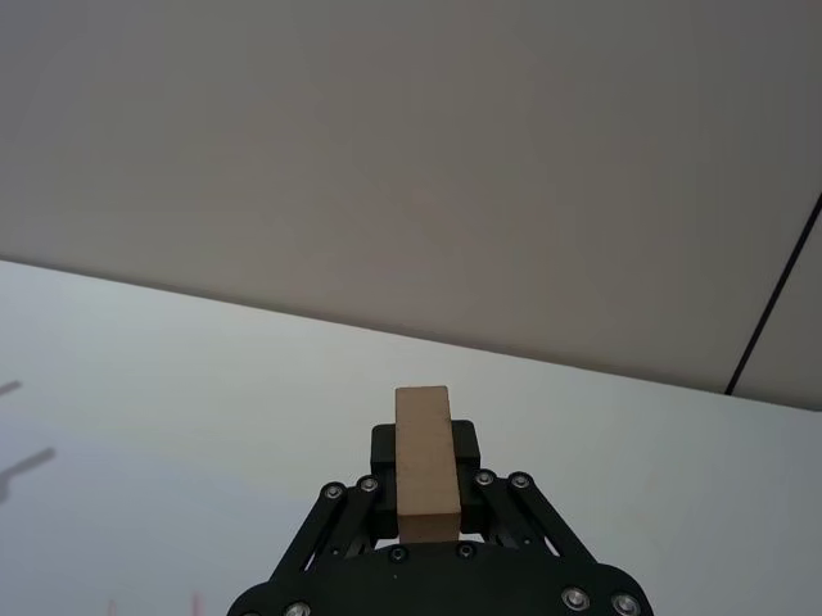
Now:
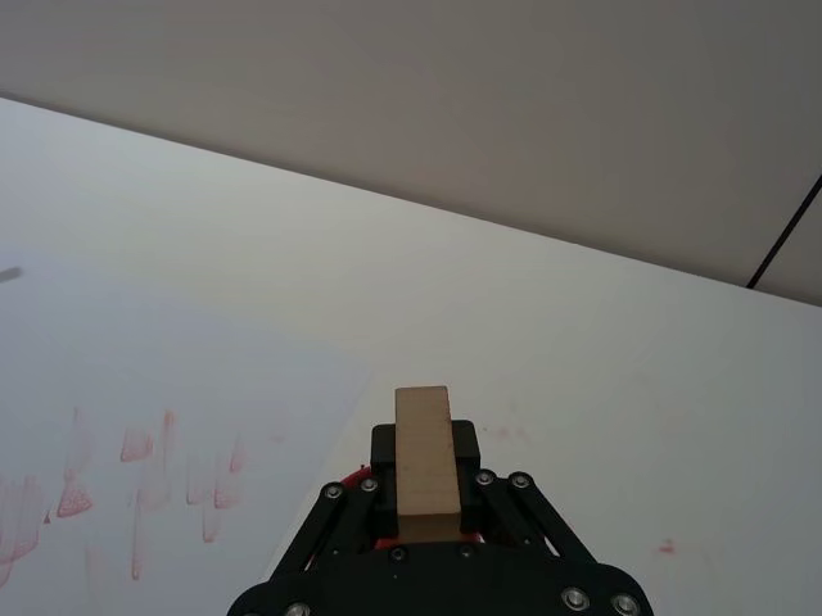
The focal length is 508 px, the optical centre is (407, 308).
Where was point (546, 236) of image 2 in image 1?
[535, 357]
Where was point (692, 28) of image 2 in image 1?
[635, 189]
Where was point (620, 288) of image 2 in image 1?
[608, 407]
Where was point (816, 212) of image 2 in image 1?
[774, 327]
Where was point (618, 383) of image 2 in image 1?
[614, 512]
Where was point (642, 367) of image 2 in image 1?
[636, 492]
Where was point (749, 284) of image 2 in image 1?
[727, 390]
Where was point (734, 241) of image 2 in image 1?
[706, 354]
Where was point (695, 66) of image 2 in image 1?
[643, 216]
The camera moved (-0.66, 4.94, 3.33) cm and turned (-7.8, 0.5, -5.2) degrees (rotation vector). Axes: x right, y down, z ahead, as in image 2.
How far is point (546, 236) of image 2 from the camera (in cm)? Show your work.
Match in image 1: (535, 357)
Lens distortion: small
Without the rotation = (535, 357) rotated by (7.8, -0.5, 5.2) degrees = (528, 299)
Shift in y = 299 − 236 = 63 px
Pixels from centre = 299 − 308 = -9 px
Depth = (focal length × move down − pixels from centre × move ahead) ÷ shift = (508 × 4.94 − (-9) × 3.33) ÷ 63 = (2509.52 − (-29.97)) ÷ 63 = 2539.49 ÷ 63 = 40.3 cm
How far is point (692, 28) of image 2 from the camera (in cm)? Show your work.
Match in image 1: (635, 189)
Lens distortion: small
Without the rotation = (635, 189) rotated by (7.8, -0.5, 5.2) degrees = (652, 136)
Shift in y = 136 − 28 = 108 px
Pixels from centre = 136 − 308 = -172 px
Depth = (focal length × move down − pixels from centre × move ahead) ÷ shift = (508 × 4.94 − (-172) × 3.33) ÷ 108 = (2509.52 − (-572.76)) ÷ 108 = 3082.28 ÷ 108 = 28.5 cm
